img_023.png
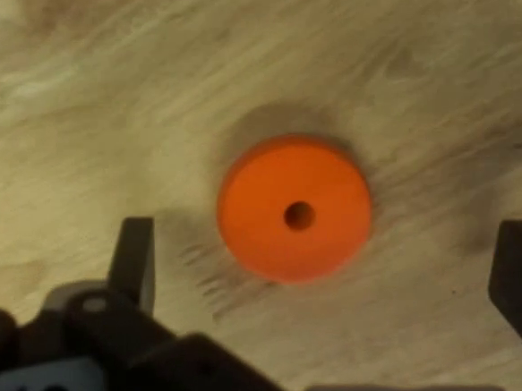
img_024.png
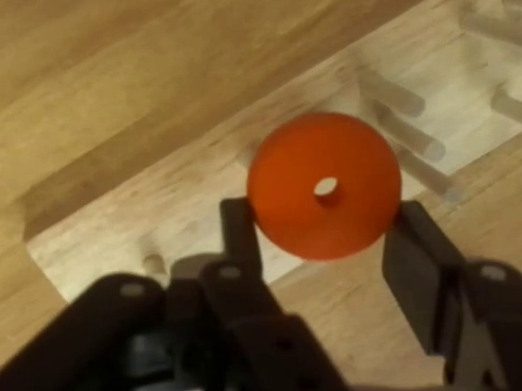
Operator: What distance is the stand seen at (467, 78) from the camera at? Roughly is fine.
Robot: 20 cm
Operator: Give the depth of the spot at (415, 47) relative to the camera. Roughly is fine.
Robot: 19 cm
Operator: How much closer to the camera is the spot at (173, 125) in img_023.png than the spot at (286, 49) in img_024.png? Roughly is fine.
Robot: 3 cm
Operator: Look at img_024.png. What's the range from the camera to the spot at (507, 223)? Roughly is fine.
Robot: 24 cm
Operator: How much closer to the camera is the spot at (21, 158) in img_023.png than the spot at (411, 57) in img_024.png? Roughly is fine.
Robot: 3 cm
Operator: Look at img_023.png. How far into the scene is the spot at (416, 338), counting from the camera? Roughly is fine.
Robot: 18 cm
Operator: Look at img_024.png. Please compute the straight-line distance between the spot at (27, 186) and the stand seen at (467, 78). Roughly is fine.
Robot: 13 cm
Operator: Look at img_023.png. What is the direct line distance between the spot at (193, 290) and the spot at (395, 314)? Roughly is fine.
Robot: 5 cm
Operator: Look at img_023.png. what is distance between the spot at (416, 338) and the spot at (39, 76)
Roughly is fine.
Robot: 12 cm
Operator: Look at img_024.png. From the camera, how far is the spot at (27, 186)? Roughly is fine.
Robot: 18 cm
